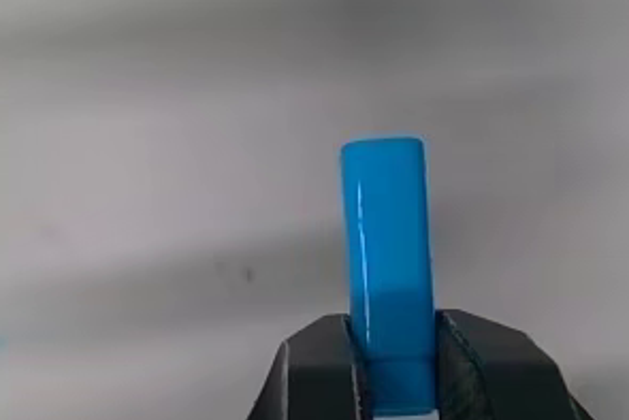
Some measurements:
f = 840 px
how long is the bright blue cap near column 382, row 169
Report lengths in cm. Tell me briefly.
Somewhere around 3.1 cm.
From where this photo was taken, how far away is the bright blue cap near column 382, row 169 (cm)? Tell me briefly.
About 9.7 cm.
